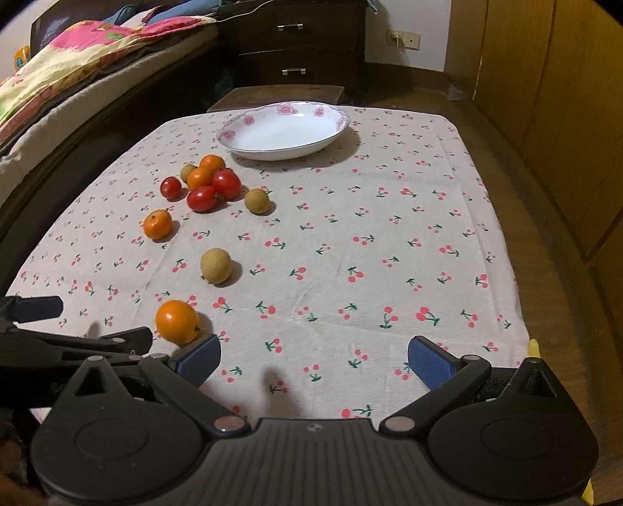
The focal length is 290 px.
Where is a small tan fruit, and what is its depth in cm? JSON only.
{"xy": [217, 266], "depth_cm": 22.5}
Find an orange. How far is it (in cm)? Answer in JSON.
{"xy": [176, 318], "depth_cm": 18.8}
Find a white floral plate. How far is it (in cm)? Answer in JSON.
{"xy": [284, 130], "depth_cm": 40.8}
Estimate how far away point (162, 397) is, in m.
0.066
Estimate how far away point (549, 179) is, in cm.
53.4
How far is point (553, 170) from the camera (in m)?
0.513
